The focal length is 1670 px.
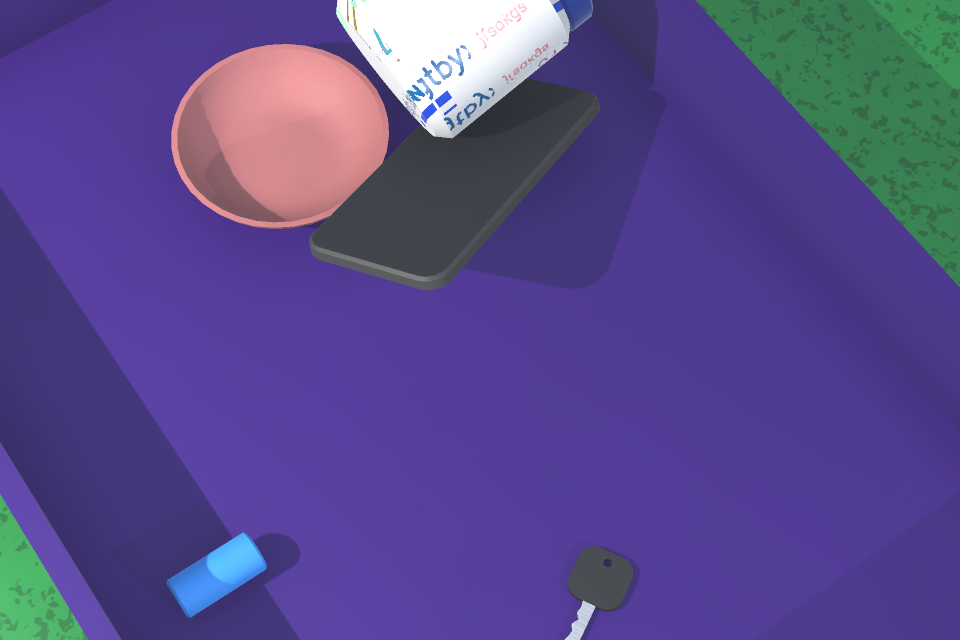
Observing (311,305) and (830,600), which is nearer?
(830,600)

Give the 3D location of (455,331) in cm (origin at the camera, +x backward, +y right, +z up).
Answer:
(-81.9, -1.2, -0.6)

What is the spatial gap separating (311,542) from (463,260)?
0.147 m

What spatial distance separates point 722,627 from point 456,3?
30.9 cm

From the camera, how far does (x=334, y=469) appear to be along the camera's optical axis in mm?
786

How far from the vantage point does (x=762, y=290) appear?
83.2 centimetres

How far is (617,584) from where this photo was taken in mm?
760

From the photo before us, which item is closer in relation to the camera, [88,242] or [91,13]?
[88,242]

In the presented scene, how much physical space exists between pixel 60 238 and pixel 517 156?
233 mm

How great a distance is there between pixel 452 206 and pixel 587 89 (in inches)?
5.30

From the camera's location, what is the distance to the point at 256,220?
0.827 meters

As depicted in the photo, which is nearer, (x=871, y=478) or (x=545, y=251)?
(x=871, y=478)

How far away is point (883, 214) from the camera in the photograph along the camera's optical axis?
769mm

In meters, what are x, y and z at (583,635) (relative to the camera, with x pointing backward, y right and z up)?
(-0.752, 0.047, -0.142)

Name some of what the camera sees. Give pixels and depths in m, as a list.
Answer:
- cylinder (216,574): 0.742 m
- phone (453,188): 0.802 m

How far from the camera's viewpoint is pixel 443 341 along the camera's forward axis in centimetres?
81.6

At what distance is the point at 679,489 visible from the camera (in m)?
0.784

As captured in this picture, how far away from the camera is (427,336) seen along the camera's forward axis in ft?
2.682
